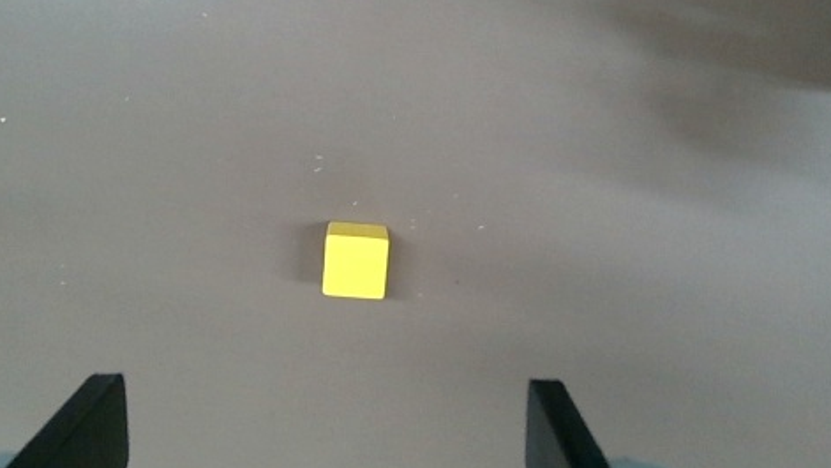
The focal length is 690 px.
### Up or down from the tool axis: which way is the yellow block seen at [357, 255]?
To aim directly at the yellow block seen at [357, 255], the end effector must shift, in its own frame, down.

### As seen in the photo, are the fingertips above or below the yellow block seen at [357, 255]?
In the photo, the fingertips are below the yellow block seen at [357, 255].

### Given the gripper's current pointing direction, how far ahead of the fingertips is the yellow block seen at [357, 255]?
The yellow block seen at [357, 255] is 14.7 in ahead.

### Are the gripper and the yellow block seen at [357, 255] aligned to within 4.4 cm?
No.

